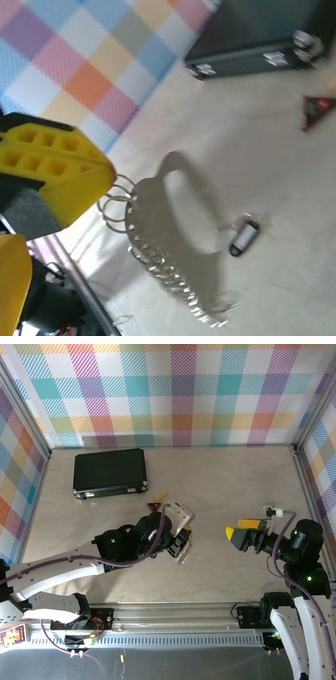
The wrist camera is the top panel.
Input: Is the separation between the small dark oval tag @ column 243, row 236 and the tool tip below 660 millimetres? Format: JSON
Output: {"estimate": true}
